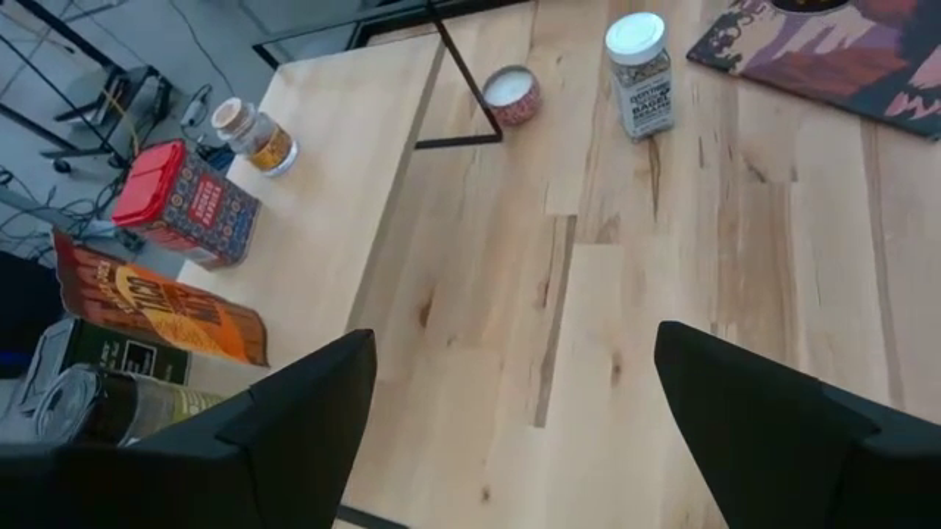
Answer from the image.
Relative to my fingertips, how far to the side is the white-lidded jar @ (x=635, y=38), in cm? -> Close to 11.6 cm right.
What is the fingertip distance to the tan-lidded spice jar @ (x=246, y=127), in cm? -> Around 35.1 cm to the tan-lidded spice jar @ (x=246, y=127).
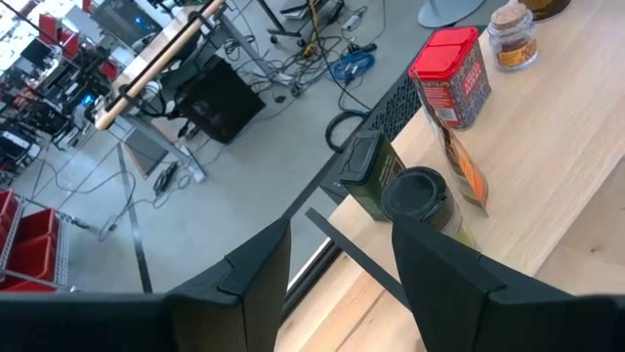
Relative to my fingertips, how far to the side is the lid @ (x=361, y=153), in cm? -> Close to 3.2 cm right.
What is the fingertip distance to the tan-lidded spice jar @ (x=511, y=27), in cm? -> Around 32.2 cm to the tan-lidded spice jar @ (x=511, y=27).
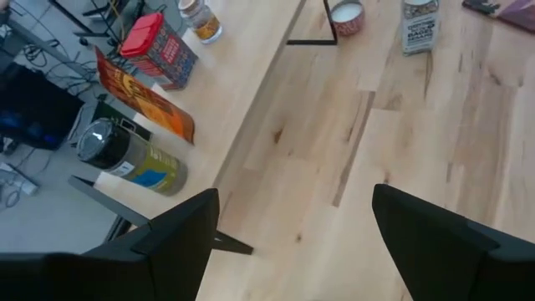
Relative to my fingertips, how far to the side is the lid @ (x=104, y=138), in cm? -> Close to 15.3 cm left.
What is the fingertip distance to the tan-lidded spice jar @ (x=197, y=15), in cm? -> Around 36.0 cm to the tan-lidded spice jar @ (x=197, y=15).
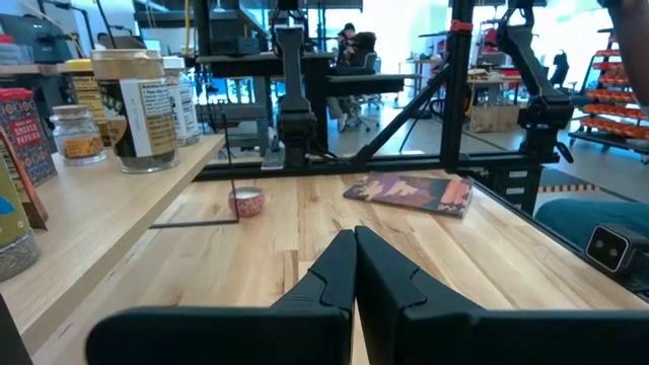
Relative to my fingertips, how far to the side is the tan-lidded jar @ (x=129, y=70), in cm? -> Close to 20.0 cm left.
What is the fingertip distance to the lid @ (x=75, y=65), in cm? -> Around 44.6 cm to the lid @ (x=75, y=65).
